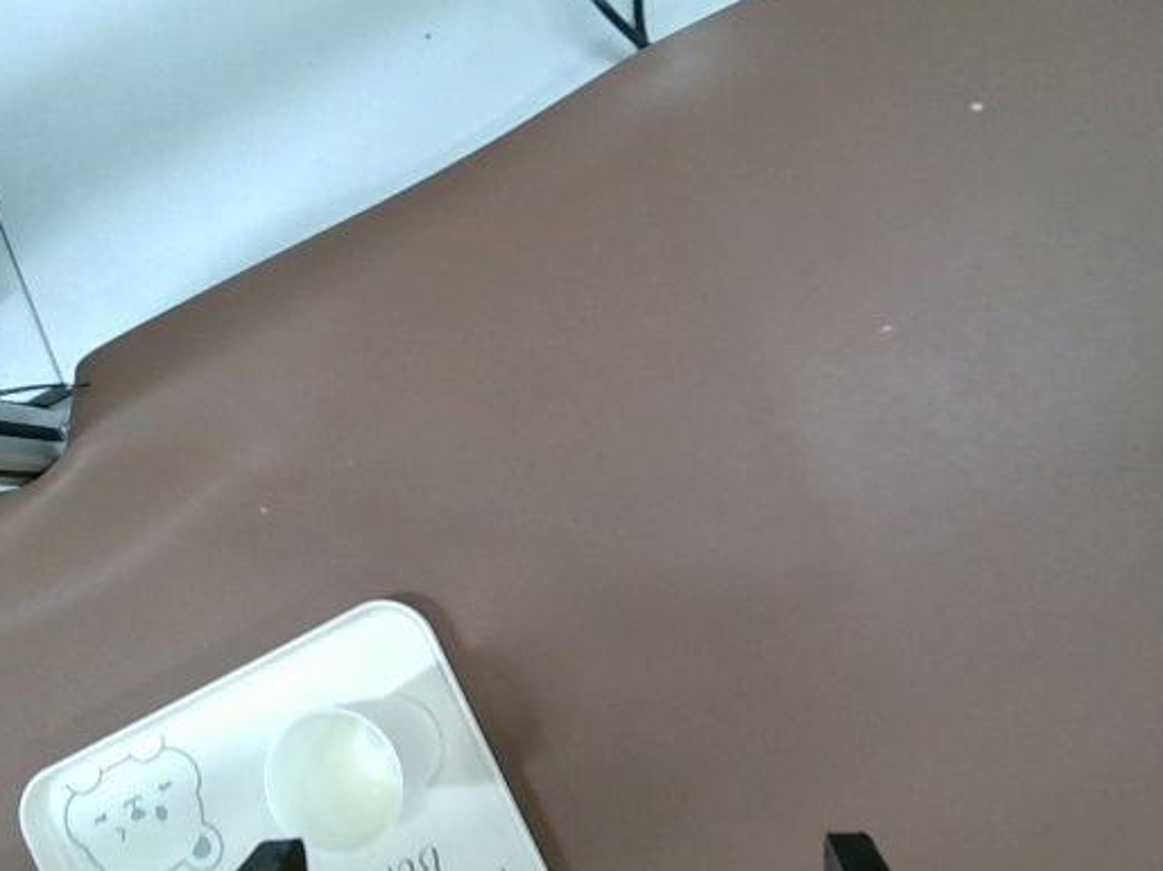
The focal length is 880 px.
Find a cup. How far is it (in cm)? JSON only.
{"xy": [338, 779], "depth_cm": 50.4}
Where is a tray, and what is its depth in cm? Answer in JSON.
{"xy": [474, 813], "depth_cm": 51.6}
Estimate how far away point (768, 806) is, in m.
0.49
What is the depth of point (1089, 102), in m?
0.46
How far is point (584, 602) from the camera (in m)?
0.51
